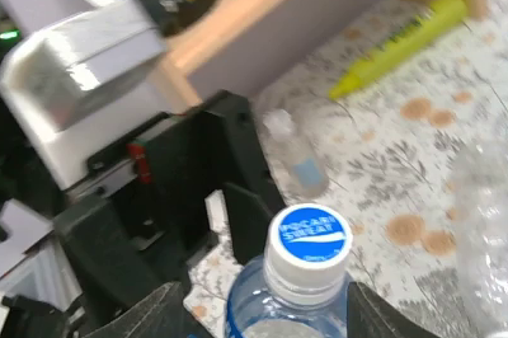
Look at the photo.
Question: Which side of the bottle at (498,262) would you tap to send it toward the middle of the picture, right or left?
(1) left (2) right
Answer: (2) right

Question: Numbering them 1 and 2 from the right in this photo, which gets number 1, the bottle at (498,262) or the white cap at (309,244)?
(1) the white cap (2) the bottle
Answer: (2) the bottle

